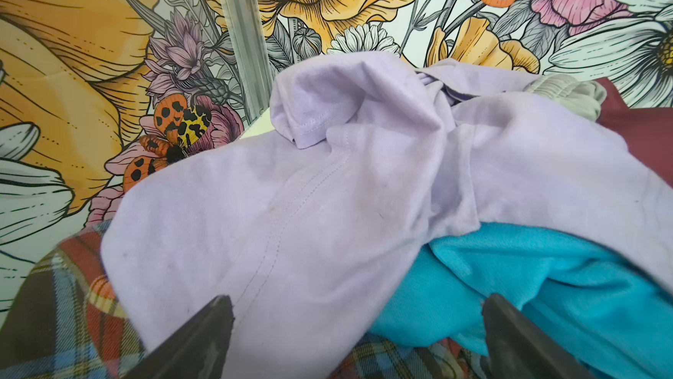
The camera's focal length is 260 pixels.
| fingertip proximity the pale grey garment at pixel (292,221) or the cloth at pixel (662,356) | the pale grey garment |
